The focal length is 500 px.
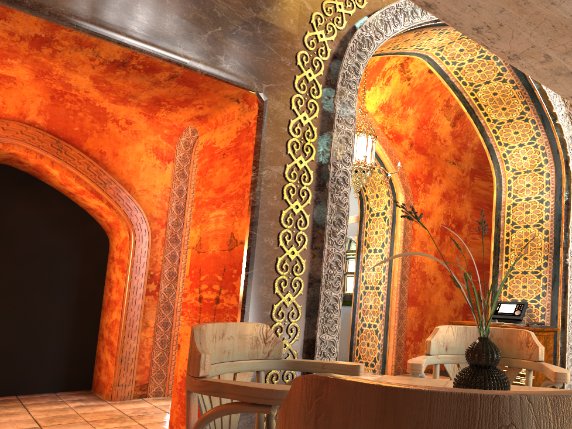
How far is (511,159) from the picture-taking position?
664 centimetres

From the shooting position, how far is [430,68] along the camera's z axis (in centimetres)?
641

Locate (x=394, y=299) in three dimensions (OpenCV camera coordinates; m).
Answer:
(1.87, 1.47, 8.43)

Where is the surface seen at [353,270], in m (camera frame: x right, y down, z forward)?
(1.41, 1.17, 10.39)

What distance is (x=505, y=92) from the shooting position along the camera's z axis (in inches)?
239

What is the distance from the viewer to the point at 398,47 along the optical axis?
18.6 ft

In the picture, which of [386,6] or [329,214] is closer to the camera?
[329,214]

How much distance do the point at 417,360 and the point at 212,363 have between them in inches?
38.6

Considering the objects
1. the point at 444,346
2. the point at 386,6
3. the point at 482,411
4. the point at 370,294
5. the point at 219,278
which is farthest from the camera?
the point at 370,294

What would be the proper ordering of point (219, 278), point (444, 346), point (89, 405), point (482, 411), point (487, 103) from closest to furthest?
point (482, 411), point (444, 346), point (219, 278), point (89, 405), point (487, 103)

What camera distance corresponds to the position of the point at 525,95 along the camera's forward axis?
233 inches

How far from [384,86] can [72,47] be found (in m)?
5.80

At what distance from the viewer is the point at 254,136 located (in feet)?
12.5

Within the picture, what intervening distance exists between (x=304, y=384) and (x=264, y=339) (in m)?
1.49

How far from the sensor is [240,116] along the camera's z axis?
4040 millimetres

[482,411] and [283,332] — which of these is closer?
[482,411]

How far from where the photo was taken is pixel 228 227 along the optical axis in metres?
3.94

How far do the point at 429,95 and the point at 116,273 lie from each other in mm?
5730

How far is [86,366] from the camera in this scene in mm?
6834

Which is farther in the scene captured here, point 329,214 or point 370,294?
point 370,294

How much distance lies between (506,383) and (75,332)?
6268 mm

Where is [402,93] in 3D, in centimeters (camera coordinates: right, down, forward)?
(195, -209, 857)

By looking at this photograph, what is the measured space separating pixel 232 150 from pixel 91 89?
106cm
